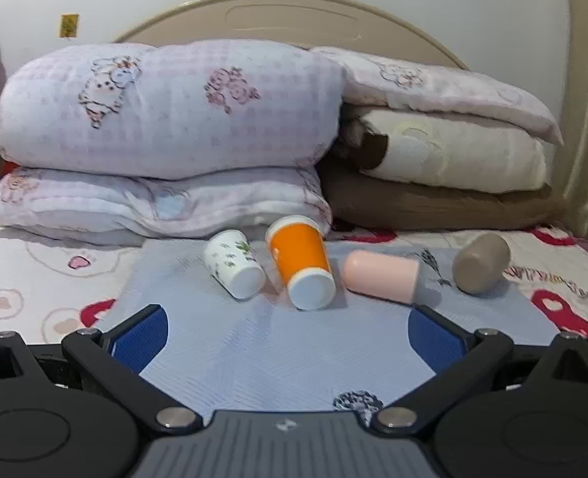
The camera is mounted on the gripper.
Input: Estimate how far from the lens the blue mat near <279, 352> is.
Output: about 40.9 centimetres
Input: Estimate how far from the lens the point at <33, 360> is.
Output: about 7.3 centimetres
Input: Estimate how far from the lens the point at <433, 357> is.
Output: about 11.5 centimetres
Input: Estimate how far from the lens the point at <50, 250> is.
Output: about 56.6 centimetres
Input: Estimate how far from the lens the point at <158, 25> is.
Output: about 94.6 centimetres
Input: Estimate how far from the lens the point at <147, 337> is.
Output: about 11.7 centimetres
